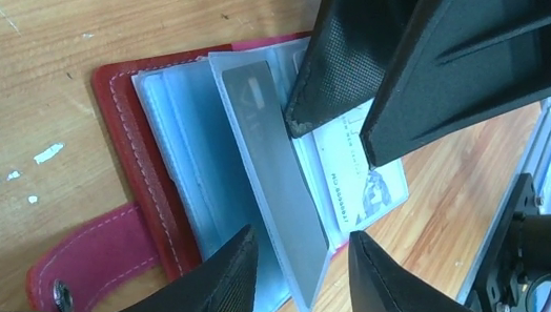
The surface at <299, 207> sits 18.0 cm from the camera.
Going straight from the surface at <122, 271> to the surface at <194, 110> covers 5.6 cm.
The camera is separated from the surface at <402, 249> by 26.7 cm.
